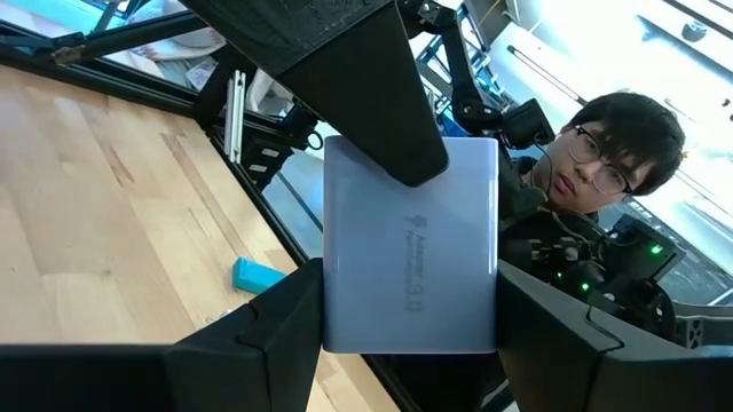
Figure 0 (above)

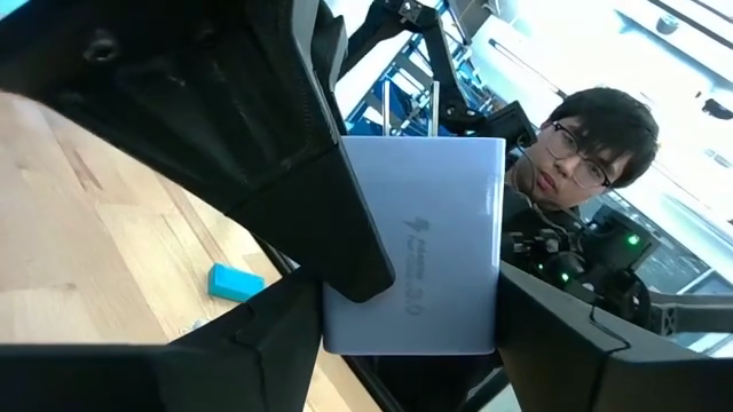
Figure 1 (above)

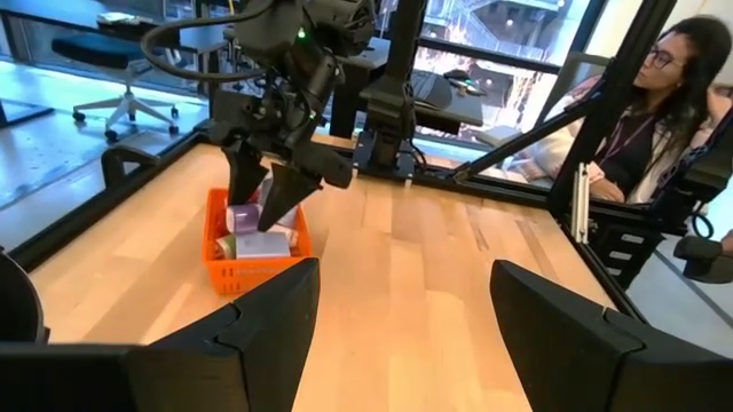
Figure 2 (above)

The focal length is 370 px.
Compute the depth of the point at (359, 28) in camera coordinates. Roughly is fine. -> In camera coordinates, the point at (359, 28) has a depth of 377 mm.
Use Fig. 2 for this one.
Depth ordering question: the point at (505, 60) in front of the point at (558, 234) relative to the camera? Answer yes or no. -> no
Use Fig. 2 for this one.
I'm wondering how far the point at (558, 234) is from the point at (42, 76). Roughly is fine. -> The actual distance between the point at (42, 76) and the point at (558, 234) is close to 3916 mm.
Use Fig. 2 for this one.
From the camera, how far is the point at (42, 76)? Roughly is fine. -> Relative to the camera, the point at (42, 76) sits at a depth of 2959 mm.
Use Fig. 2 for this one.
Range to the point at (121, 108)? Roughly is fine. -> The point at (121, 108) appears at a camera distance of 2521 mm.
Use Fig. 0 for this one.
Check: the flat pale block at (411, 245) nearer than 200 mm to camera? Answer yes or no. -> yes
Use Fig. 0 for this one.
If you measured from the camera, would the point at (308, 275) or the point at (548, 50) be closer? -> Of the point at (308, 275) and the point at (548, 50), the one in front from the camera's view is the point at (308, 275).
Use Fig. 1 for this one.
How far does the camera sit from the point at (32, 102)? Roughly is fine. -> The distance from the camera to the point at (32, 102) is 432 mm.
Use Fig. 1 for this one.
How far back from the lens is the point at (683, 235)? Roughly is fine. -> From where the picture was taken, the point at (683, 235) is about 3207 mm away.
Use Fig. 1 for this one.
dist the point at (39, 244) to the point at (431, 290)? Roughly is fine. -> The segment joining the point at (39, 244) and the point at (431, 290) has a length of 361 mm.
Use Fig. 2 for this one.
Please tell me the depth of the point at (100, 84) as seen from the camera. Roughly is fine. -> The camera is separated from the point at (100, 84) by 3061 mm.
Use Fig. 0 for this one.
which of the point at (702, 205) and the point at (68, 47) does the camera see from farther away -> From the camera's viewpoint, the farther of the point at (702, 205) and the point at (68, 47) is the point at (702, 205).
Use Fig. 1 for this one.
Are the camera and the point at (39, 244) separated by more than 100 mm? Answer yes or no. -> yes
